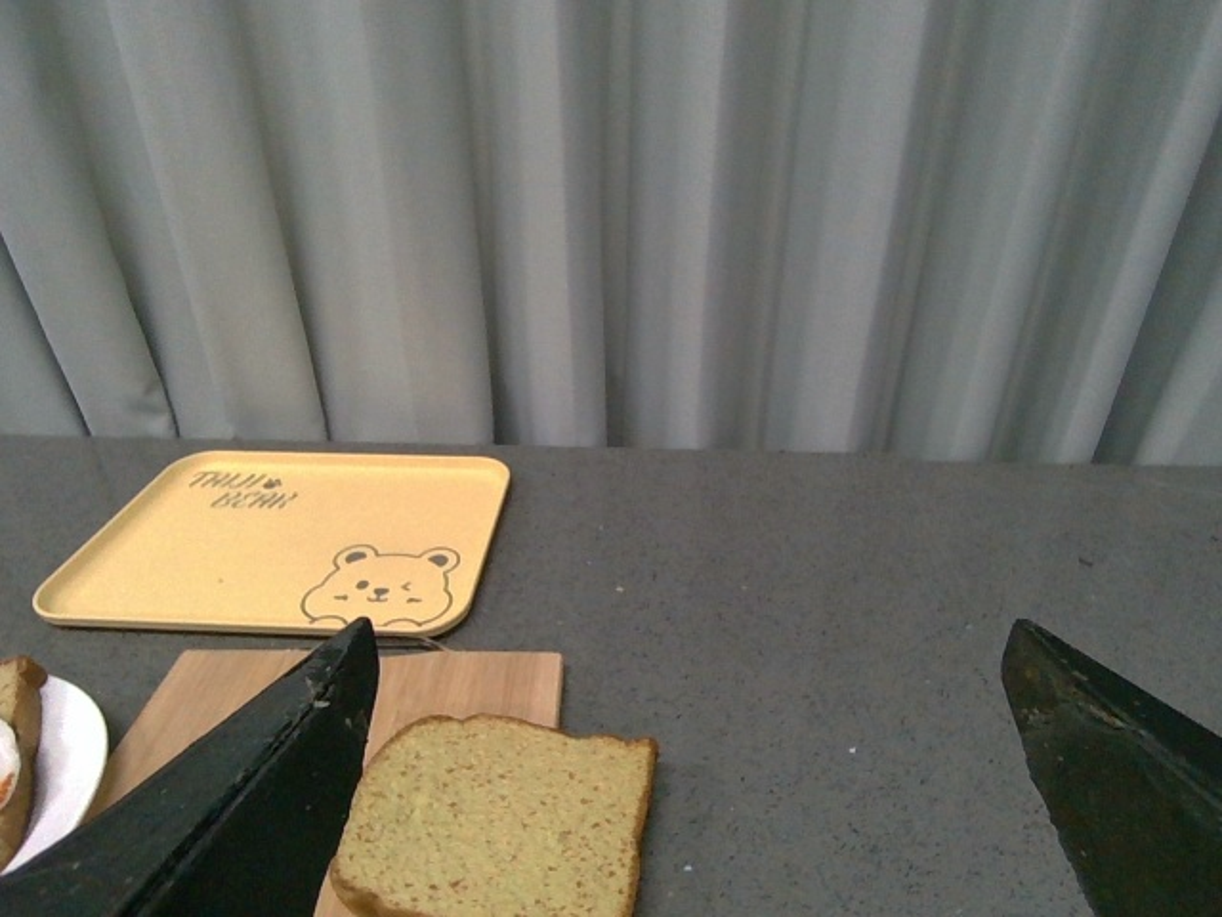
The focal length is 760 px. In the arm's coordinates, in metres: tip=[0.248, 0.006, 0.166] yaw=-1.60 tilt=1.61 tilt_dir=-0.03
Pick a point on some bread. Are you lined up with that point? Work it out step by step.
Bread: pixel (503, 816)
Going straight down, the gripper lands: below the picture
Gap right in the picture ≈ -0.069 m
Gap up in the picture ≈ 0.170 m
Picture right, in the arm's axes = (cos(yaw), sin(yaw)) = (cos(-1.60), sin(-1.60)) = (-0.029, -1.000)
Picture up, in the arm's axes = (-sin(yaw), cos(yaw)) = (1.000, -0.029)
Move = gap right × picture right + gap up × picture up = -0.069 × (-0.029, -1.000) + 0.170 × (1.000, -0.029) = (0.172, 0.064) m
Goal = tip + move = (0.248, 0.006) + (0.172, 0.064) = (0.420, 0.070) m
Distance to move = √(0.172² + 0.064²) = 0.184 m
Lined up (within 0.02 m)? 0.184 ≥ 0.02, so no
